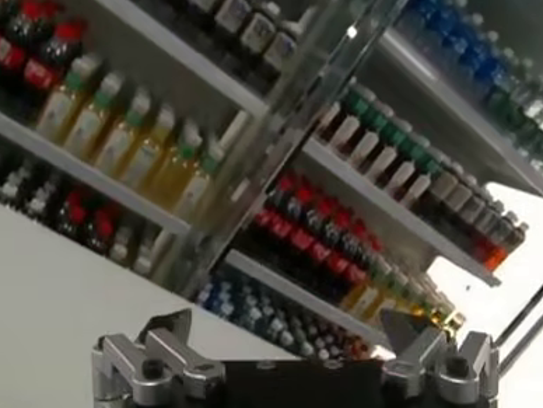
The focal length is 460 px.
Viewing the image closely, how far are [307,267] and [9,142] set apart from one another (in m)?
0.87

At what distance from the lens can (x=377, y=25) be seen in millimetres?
1015

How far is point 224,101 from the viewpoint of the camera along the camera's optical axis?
4.642 ft

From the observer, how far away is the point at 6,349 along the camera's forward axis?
360 millimetres

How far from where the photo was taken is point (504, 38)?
1.54m

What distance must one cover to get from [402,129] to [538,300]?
2.290ft

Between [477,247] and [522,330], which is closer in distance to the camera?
[477,247]

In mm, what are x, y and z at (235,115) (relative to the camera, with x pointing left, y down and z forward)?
(113, -276, 1450)

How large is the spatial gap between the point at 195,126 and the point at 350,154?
1.398 ft

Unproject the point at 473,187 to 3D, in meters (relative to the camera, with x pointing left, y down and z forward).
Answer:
(-0.608, -0.050, 1.401)

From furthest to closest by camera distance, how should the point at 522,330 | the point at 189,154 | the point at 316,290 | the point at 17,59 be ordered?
the point at 522,330
the point at 316,290
the point at 189,154
the point at 17,59

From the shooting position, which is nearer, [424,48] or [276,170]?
[276,170]

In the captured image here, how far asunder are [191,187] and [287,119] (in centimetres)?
29.4

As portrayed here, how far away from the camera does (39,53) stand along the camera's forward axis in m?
0.97

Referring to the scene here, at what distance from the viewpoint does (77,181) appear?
1215 mm

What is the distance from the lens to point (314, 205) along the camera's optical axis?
4.228 feet

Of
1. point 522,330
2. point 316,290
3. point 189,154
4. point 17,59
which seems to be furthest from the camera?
point 522,330

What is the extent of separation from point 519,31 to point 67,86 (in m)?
1.38

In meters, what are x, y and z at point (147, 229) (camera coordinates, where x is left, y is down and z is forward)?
(0.358, 0.073, 1.325)

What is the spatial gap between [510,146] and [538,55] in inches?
16.84

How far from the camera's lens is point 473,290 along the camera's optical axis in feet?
5.70

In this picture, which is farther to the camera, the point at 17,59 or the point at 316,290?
the point at 316,290

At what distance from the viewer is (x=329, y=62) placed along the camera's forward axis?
102.4 cm
